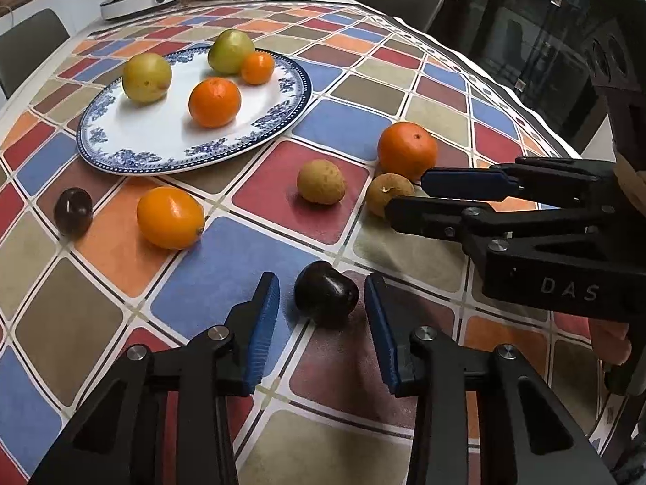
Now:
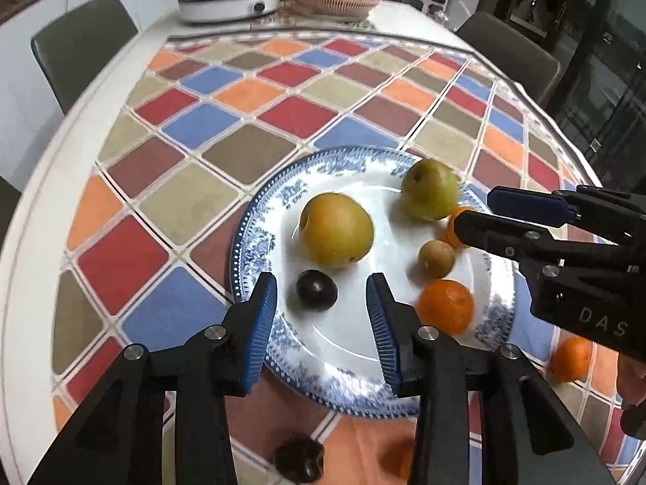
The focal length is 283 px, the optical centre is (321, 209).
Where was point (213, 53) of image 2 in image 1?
[119, 34]
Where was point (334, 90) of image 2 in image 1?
[198, 33]
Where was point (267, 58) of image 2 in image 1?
[157, 28]
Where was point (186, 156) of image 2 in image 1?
[83, 85]
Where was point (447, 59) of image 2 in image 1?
[322, 8]
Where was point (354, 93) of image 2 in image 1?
[213, 32]
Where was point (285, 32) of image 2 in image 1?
[179, 12]
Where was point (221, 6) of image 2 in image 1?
[131, 2]
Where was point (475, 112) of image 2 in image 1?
[328, 29]
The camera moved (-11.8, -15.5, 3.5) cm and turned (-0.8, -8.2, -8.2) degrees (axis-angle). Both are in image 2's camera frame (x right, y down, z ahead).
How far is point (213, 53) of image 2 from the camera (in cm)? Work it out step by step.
Same point in image 1: (119, 34)
Lens distortion: too large to triangulate
Estimated depth ≈ 38.8 cm
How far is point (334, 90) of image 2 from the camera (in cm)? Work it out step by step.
Same point in image 1: (198, 33)
Lens distortion: too large to triangulate
Estimated depth ≈ 33.7 cm
